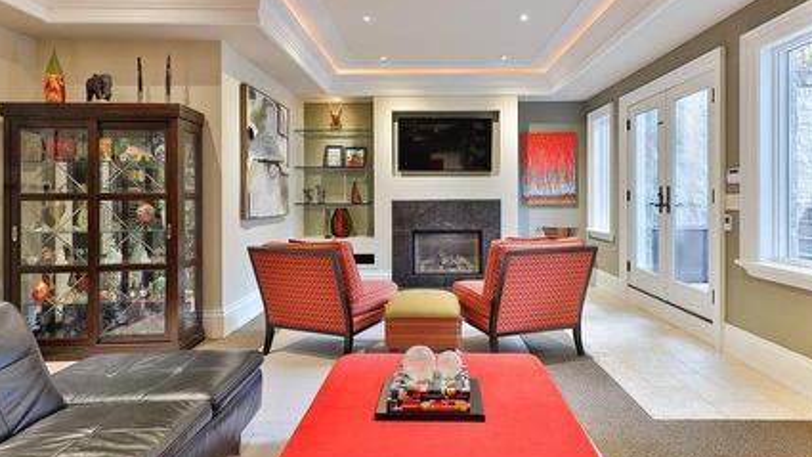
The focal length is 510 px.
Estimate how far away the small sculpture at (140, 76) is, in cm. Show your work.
Opposite edges: (139, 56), (140, 101)
True span: about 35.7 cm
Span in pixels = sqrt((140 - 139)^2 + (101 - 56)^2) = 45 px
Distance from the camera = focal length * true span / span in pixels = 510 * 35.7 / 45 = 404.6 cm
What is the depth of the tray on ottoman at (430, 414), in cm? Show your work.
Opposite edges: (377, 401), (482, 401)
True span: about 35.6 cm
Span in pixels = 482 - 377 = 105 px
Distance from the camera = focal length * true span / span in pixels = 510 * 35.6 / 105 = 172.9 cm
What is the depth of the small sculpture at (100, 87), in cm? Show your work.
Opposite edges: (98, 73), (98, 101)
True span: about 21.4 cm
Span in pixels = 101 - 73 = 28 px
Distance from the camera = focal length * true span / span in pixels = 510 * 21.4 / 28 = 389.8 cm
